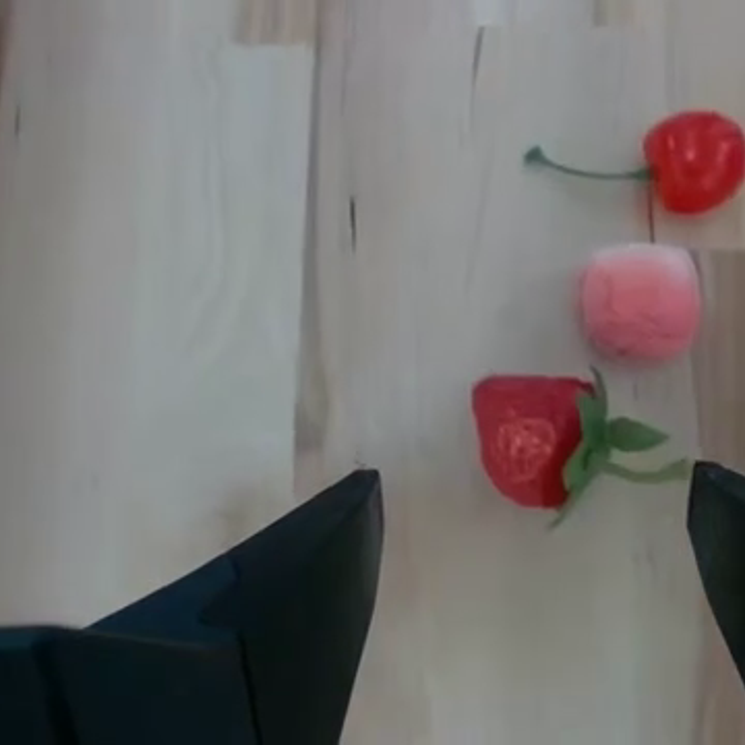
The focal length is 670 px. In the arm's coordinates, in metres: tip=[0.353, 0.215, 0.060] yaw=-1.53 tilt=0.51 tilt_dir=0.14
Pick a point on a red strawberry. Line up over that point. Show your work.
Red strawberry: pixel (530, 439)
Where the gripper would land: (526, 493)
Offset right in the picture: about 0.001 m
Offset up in the picture: about 0.012 m
Picture right, in the arm's axes = (cos(yaw), sin(yaw)) = (cos(-1.53), sin(-1.53)) = (0.041, -0.999)
Picture up, in the arm's axes = (-sin(yaw), cos(yaw)) = (0.999, 0.041)
Move = offset right * picture right + offset up * picture up = 0.001 * (0.041, -0.999) + 0.012 * (0.999, 0.041) = (0.012, -0.001) m
New position = tip + move = (0.353, 0.215) + (0.012, -0.001) = (0.365, 0.214) m
Length of the move = sqrt(0.012^2 + (-0.001)^2) = 0.012 m
Lined up before moving (within 0.02 m)? 0.012 < 0.02, so yes
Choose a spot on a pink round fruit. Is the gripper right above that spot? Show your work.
Pink round fruit: pixel (640, 303)
Where the gripper would land: (526, 493)
Offset right in the picture: about 0.027 m
Offset up in the picture: about 0.043 m
Picture right, in the arm's axes = (cos(yaw), sin(yaw)) = (cos(-1.53), sin(-1.53)) = (0.041, -0.999)
Picture up, in the arm's axes = (-sin(yaw), cos(yaw)) = (0.999, 0.041)
Move = offset right * picture right + offset up * picture up = 0.027 * (0.041, -0.999) + 0.043 * (0.999, 0.041) = (0.044, -0.025) m
New position = tip + move = (0.353, 0.215) + (0.044, -0.025) = (0.397, 0.190) m
Length of the move = sqrt(0.044^2 + (-0.025)^2) = 0.051 m
Lined up (within 0.02 m)? 0.051 >= 0.02, so no
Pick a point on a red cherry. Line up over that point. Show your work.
Red cherry: pixel (696, 162)
Where the gripper would land: (526, 493)
Offset right in the picture: about 0.042 m
Offset up in the picture: about 0.078 m
Picture right, in the arm's axes = (cos(yaw), sin(yaw)) = (cos(-1.53), sin(-1.53)) = (0.041, -0.999)
Picture up, in the arm's axes = (-sin(yaw), cos(yaw)) = (0.999, 0.041)
Move = offset right * picture right + offset up * picture up = 0.042 * (0.041, -0.999) + 0.078 * (0.999, 0.041) = (0.080, -0.039) m
New position = tip + move = (0.353, 0.215) + (0.080, -0.039) = (0.433, 0.176) m
Length of the move = sqrt(0.080^2 + (-0.039)^2) = 0.089 m
Lined up before moving (within 0.02 m)? 0.089 >= 0.02, so no
